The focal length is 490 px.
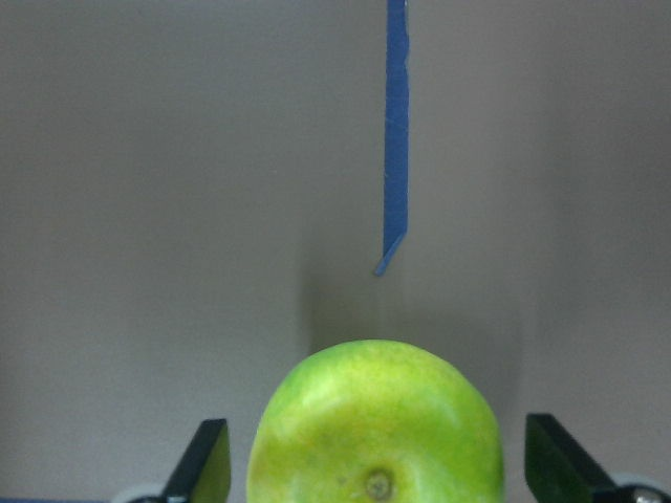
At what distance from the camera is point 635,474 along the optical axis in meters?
0.194

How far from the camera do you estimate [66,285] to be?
209mm

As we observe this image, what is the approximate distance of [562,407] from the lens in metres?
0.197

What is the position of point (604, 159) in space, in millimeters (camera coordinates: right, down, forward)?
(111, -38, 202)

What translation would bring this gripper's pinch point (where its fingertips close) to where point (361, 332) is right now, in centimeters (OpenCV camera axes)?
(-0.2, -2.4, 4.2)

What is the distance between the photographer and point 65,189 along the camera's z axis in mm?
212

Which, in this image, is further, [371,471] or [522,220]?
[522,220]

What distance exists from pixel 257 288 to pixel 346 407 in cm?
7.8

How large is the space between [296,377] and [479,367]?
82mm

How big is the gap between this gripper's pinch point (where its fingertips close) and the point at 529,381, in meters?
0.077

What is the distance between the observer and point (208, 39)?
21.4 centimetres

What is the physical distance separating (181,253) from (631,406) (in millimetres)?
195

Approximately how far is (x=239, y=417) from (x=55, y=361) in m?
0.083

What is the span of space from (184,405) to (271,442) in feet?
0.230

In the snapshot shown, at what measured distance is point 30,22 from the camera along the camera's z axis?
0.716 feet

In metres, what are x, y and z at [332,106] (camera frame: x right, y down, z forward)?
(-0.002, -0.062, 0.209)

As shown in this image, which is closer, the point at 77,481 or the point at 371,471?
the point at 371,471

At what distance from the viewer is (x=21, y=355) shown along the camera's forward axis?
0.209 metres

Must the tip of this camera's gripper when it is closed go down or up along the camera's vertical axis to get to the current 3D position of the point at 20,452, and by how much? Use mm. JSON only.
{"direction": "down", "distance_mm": 28}

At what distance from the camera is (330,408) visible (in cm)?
14.4

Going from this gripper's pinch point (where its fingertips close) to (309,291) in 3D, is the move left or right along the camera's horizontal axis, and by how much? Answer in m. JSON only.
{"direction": "left", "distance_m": 0.023}

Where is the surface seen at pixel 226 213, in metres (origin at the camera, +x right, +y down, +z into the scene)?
(-0.047, -0.016, 0.208)

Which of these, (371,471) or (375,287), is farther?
(375,287)

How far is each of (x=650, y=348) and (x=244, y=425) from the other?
0.169m

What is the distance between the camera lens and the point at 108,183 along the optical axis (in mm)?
211
